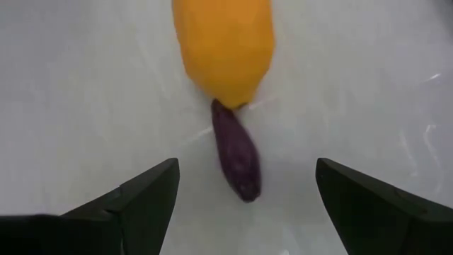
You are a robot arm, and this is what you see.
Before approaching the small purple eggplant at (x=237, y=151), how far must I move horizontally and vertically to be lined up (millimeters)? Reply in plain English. Shift it 5 mm to the left and 2 mm up.
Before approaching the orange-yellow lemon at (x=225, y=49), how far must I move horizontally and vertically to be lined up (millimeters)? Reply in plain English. Shift it 11 mm to the left and 53 mm up.
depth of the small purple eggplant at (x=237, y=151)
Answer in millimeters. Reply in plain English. That's 121 mm.
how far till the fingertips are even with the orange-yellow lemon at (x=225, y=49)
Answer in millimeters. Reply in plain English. About 9 mm, forward only.
